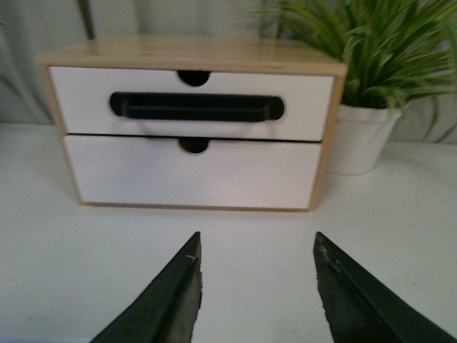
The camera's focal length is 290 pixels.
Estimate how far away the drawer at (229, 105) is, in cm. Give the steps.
Real size ~ 31.9 cm
Opposite edges: (58, 99), (328, 109)
Size in the image = sqrt((328 - 58)**2 + (109 - 99)**2) = 270 px
Distance from the camera = focal length * real size / size in the image = 290 * 31.9 / 270 = 34.3 cm
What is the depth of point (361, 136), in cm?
47.3
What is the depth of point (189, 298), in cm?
8.1
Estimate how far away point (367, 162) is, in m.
0.518
